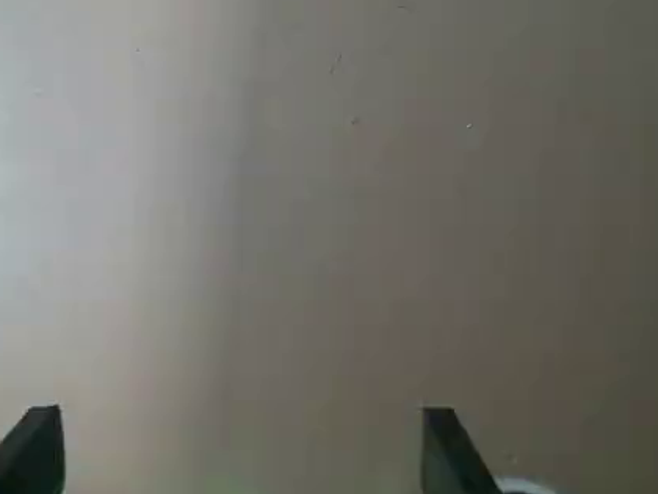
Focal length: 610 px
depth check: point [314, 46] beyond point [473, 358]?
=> No
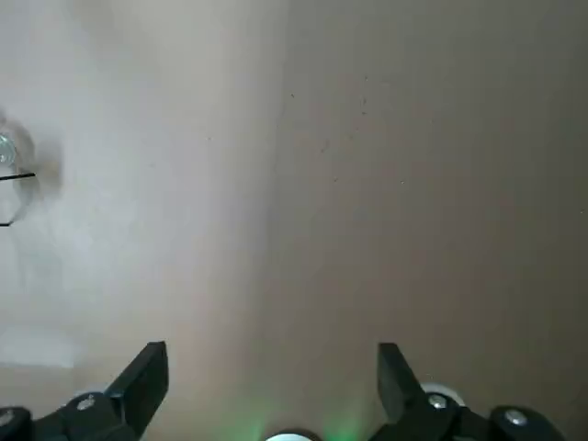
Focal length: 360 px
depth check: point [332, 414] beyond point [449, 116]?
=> Yes
